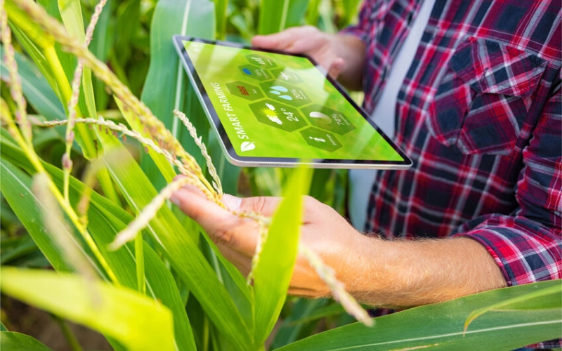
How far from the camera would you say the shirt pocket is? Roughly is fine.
0.63m

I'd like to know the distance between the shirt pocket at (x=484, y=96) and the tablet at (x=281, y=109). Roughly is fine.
0.23m

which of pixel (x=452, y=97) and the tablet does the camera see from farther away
pixel (x=452, y=97)

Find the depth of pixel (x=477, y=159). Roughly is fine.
0.64m

